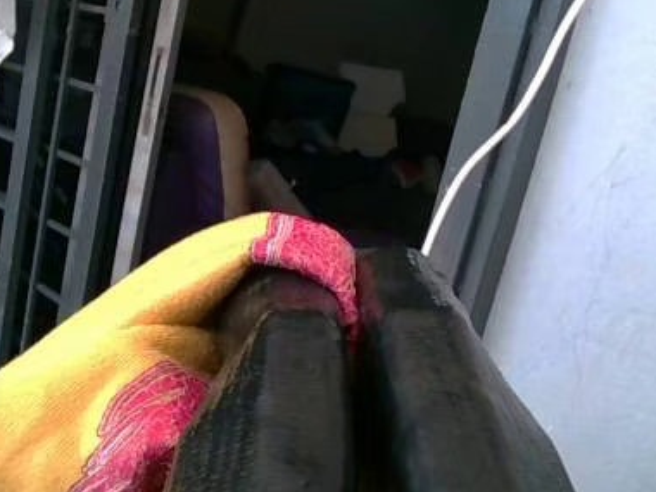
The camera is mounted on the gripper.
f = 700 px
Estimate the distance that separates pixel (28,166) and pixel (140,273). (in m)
I get 1.365 meters.

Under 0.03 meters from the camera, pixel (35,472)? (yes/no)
no

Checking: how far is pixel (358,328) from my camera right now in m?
The camera is 0.081 meters from pixel (358,328).

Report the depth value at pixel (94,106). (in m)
Depth: 1.240 meters.

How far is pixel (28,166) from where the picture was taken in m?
1.330 meters.

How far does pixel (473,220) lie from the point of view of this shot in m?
Somewhere near 0.785 meters.

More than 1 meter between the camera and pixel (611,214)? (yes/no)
no

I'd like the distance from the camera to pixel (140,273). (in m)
0.093 meters, roughly.

